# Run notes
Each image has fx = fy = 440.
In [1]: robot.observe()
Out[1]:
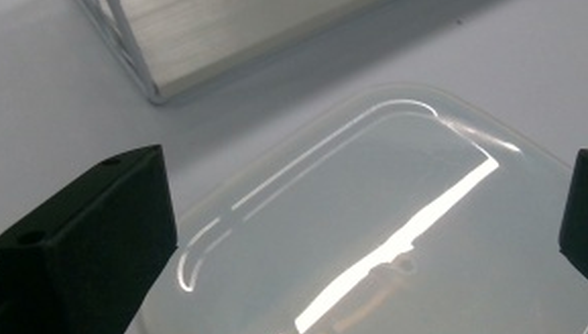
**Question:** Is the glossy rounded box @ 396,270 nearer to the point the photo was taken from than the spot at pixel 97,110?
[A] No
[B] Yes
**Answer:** B

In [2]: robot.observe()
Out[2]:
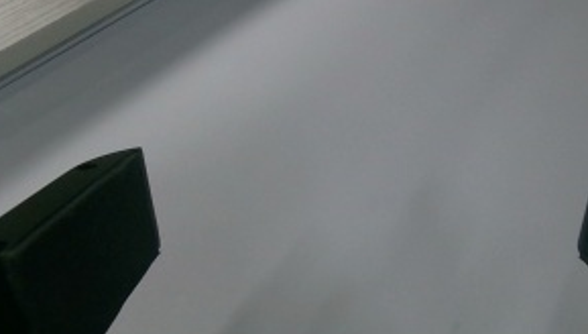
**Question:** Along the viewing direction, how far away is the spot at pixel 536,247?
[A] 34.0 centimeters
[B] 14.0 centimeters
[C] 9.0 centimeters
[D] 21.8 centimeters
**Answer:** B

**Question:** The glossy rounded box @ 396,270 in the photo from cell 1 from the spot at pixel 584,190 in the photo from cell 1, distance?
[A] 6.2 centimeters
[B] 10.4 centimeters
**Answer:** B

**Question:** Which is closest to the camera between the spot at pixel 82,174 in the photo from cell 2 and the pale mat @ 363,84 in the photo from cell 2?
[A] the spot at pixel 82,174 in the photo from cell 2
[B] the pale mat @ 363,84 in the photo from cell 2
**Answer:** A

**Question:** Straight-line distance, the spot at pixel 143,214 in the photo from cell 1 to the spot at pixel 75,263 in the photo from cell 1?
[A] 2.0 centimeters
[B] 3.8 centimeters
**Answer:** A

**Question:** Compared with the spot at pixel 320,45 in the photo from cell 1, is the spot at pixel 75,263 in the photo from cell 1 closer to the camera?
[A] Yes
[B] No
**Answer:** A

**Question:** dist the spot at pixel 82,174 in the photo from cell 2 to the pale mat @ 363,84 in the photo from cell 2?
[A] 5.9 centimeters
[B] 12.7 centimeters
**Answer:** B

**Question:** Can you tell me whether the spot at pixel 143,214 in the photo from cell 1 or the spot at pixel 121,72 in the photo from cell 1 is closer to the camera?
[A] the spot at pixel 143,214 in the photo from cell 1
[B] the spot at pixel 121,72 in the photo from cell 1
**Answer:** A

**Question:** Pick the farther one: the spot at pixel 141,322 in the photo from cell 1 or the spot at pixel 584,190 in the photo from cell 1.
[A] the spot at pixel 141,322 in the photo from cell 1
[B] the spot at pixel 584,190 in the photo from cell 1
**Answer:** A

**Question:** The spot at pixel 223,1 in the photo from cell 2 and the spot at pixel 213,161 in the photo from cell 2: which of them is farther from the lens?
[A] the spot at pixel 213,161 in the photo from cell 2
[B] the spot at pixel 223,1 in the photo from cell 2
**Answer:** B

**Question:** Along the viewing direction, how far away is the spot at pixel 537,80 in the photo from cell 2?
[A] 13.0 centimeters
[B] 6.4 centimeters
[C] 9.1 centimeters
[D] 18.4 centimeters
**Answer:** D

